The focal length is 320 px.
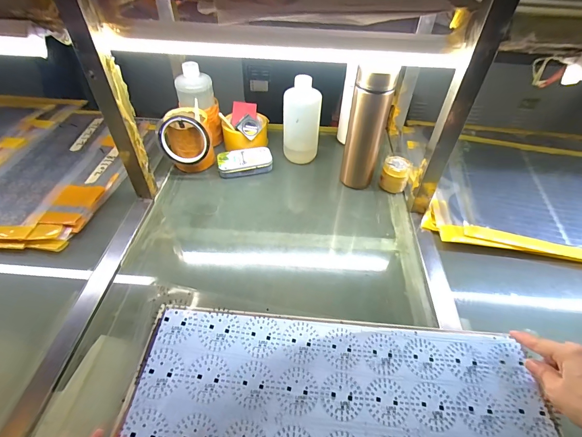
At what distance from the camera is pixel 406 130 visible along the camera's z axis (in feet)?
2.664

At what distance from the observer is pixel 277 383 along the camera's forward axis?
378mm

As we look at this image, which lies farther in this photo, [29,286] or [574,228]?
[29,286]

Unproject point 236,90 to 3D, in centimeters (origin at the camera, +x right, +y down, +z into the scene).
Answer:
(-29.1, -67.9, 170.8)

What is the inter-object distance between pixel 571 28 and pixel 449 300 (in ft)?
1.220

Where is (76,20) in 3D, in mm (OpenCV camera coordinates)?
(-259, -238, 387)

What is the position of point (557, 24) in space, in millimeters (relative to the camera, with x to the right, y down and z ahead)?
(317, -230, 383)

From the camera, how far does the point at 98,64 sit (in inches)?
16.79

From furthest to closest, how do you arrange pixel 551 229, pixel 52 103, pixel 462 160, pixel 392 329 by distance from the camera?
pixel 52 103, pixel 462 160, pixel 551 229, pixel 392 329

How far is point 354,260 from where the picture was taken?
80.8 centimetres

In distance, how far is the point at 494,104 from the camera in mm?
1917

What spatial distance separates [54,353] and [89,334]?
41 millimetres

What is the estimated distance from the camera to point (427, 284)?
1.605 feet

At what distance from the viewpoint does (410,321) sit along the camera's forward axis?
451 millimetres

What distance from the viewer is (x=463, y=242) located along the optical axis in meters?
0.544

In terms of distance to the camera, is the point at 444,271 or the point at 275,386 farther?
the point at 444,271

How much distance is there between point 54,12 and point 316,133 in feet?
1.452

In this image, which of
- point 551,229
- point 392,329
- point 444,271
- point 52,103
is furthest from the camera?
point 52,103

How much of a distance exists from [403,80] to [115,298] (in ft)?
2.311

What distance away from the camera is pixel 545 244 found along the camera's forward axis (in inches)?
20.95

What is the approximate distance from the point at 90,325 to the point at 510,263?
0.644 m

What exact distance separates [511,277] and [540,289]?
4.4 centimetres

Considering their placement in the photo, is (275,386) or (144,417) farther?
(275,386)
